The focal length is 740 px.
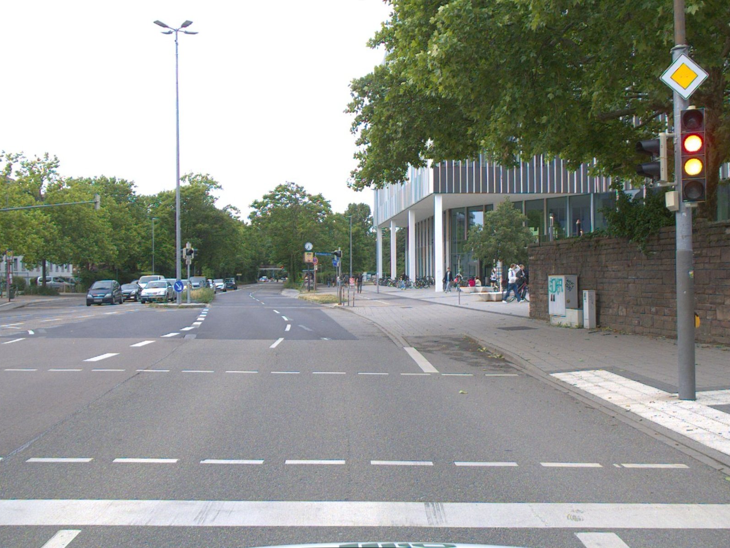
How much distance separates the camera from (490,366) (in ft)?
43.4

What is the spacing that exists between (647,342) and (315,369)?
725 cm

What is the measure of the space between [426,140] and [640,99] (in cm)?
852

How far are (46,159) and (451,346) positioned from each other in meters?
62.8

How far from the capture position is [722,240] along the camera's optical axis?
14239 mm

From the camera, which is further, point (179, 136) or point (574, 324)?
point (179, 136)

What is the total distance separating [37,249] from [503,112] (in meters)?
50.4

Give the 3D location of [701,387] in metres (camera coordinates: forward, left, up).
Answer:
(9.82, -4.46, -1.43)

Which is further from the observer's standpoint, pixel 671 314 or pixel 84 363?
pixel 671 314

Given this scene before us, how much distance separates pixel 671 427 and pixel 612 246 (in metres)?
11.6

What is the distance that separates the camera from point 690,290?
50.2 ft

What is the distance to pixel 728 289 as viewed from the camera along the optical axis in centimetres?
1408

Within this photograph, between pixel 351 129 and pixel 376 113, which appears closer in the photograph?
pixel 376 113

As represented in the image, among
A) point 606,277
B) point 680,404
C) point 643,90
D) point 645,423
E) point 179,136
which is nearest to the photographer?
point 645,423

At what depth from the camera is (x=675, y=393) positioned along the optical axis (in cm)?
952

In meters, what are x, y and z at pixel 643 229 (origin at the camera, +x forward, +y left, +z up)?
(16.57, -6.24, 0.95)

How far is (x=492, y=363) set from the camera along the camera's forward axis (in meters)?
13.7

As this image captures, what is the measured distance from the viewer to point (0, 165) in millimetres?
56152

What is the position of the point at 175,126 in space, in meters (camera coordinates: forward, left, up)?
(39.35, 10.15, 7.51)

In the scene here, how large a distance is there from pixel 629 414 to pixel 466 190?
5615 centimetres

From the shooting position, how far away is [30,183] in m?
66.2

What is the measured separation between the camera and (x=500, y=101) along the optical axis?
48.1ft

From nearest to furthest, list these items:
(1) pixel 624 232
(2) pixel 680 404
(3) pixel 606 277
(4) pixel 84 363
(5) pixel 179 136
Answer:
(2) pixel 680 404 → (4) pixel 84 363 → (1) pixel 624 232 → (3) pixel 606 277 → (5) pixel 179 136
